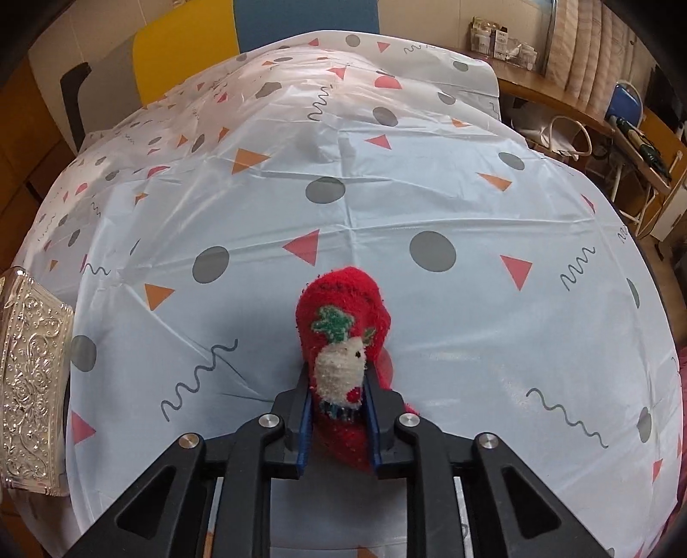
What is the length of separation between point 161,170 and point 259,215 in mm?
211

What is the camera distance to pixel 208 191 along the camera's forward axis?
0.640 feet

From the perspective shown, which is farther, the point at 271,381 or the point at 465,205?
the point at 465,205

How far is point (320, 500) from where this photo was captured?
3.98 inches

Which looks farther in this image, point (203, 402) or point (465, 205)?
point (465, 205)

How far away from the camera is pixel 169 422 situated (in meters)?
0.12

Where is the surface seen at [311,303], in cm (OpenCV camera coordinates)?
(-1.0, 0.2, 10.2)

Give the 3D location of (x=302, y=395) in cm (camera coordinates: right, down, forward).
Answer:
(-1.3, 3.6, 9.4)

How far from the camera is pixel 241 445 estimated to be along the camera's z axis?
0.07m

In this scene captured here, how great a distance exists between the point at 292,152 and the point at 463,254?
169 mm

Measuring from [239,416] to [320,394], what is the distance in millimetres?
62

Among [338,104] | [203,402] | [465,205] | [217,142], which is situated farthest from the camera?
[217,142]

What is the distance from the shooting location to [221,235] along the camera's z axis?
186mm

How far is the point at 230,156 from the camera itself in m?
0.20

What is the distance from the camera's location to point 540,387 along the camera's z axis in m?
0.11

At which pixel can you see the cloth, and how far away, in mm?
(387, 194), 187 mm

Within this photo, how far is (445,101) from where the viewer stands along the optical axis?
0.881 ft

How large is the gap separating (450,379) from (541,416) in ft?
0.21
